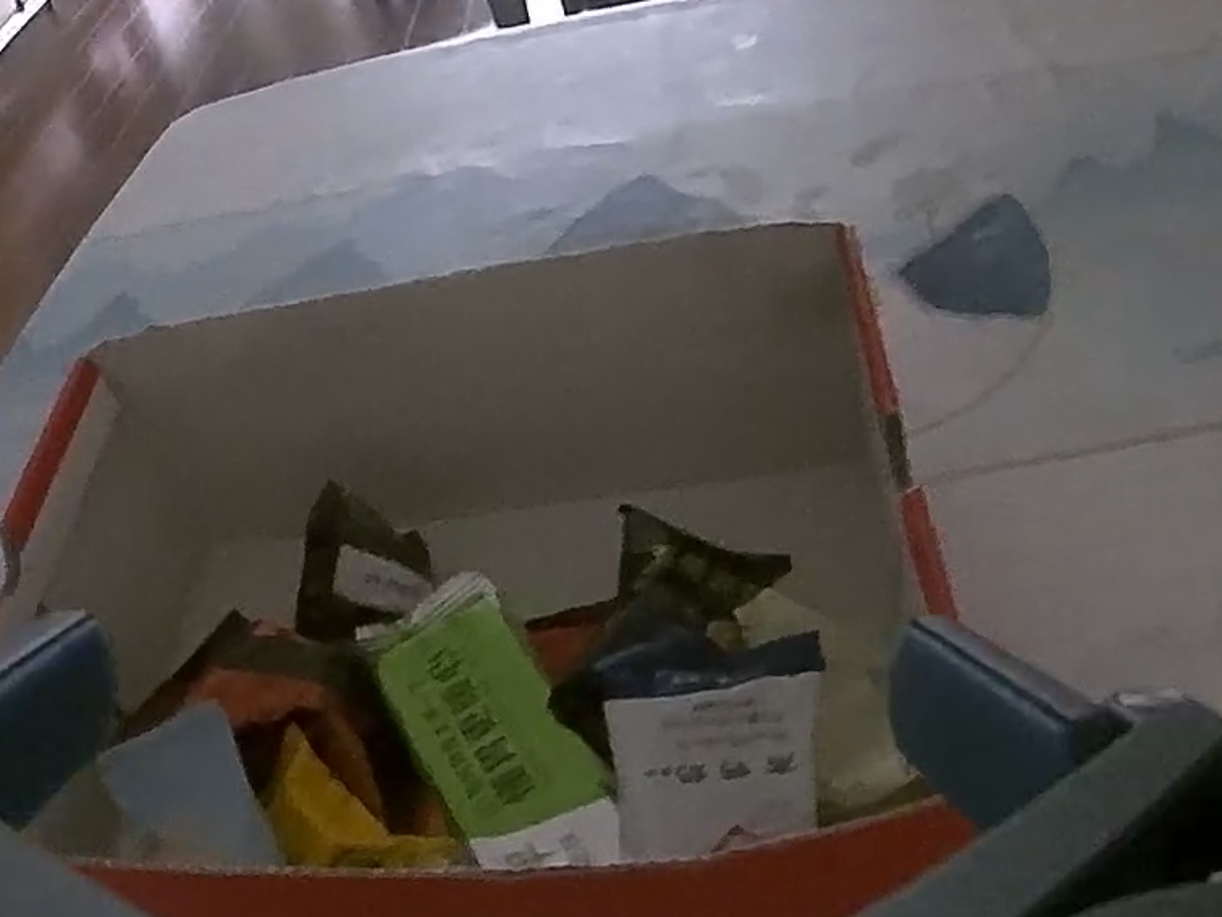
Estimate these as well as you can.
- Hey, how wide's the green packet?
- The green packet: about 42 millimeters.
